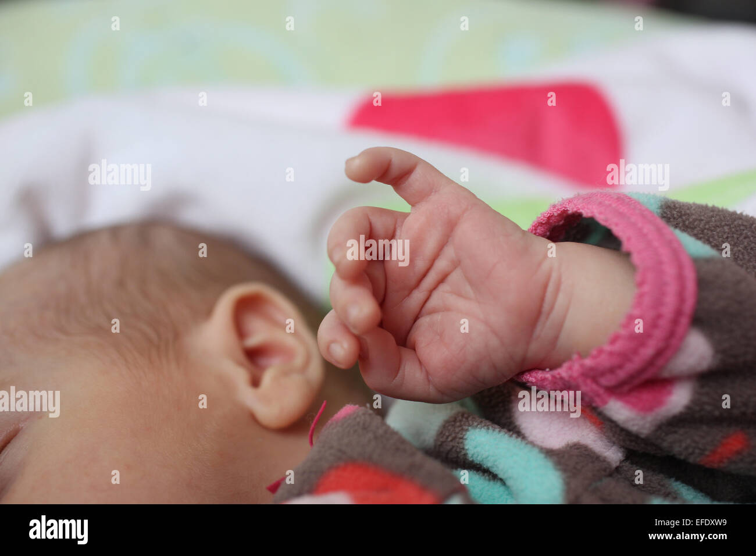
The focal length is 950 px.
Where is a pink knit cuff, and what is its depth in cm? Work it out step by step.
Pixel: (649, 300)
Opposite edges: (620, 392), (634, 199)
Apparent span = √((634 − 620)² + (392 − 199)²) = 194 px
Real span ≈ 5.0 cm
Distance = focal length × real span / apparent span = 950 × 5.0 / 194 = 24.5 cm
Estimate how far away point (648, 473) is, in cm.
27.3
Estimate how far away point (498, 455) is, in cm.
27.1
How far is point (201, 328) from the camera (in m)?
0.316
